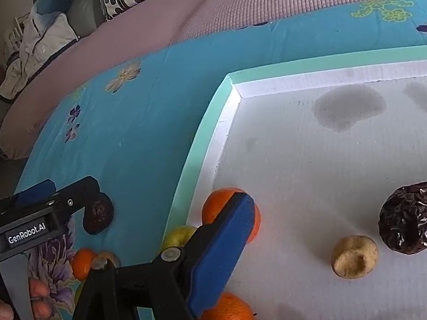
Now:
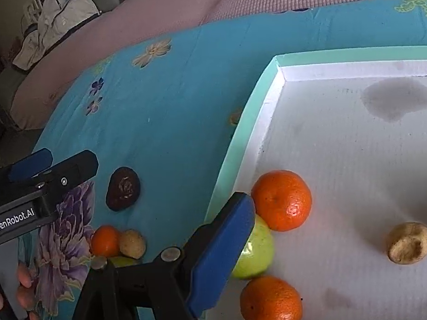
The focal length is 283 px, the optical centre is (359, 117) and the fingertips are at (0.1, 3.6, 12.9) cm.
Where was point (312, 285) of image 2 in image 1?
[264, 300]
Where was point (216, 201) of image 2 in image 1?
[173, 220]
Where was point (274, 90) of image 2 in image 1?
[229, 107]
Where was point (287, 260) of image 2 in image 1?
[238, 276]
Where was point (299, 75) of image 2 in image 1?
[253, 91]
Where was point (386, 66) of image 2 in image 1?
[336, 75]
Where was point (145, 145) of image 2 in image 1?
[117, 169]
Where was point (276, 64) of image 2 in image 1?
[230, 82]
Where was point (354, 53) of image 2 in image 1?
[305, 64]
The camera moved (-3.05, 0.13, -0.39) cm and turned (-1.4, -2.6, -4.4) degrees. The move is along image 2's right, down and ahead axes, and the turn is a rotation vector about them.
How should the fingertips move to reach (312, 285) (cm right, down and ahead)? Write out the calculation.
Match in image 1: (264, 300)
Lens distortion: too large to triangulate
Depth ≈ 14.8 cm
Right of the camera ≈ -2.8 cm
Down from the camera ≈ 10.2 cm
Offset = (right, down, depth) - fingertips = (-2.8, 10.2, 14.8) - (0.1, 3.6, 12.9) = (-2.9, 6.6, 1.9) cm
Is that point where the fingertips would close? no
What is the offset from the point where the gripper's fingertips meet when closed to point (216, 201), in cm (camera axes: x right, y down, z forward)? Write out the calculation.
Match in image 1: (173, 220)
Lens distortion: too large to triangulate
Depth ≈ 16.5 cm
Right of the camera ≈ -9.5 cm
Down from the camera ≈ 5.6 cm
Offset = (right, down, depth) - fingertips = (-9.5, 5.6, 16.5) - (0.1, 3.6, 12.9) = (-9.6, 2.0, 3.6) cm
Is that point where the fingertips would close? no
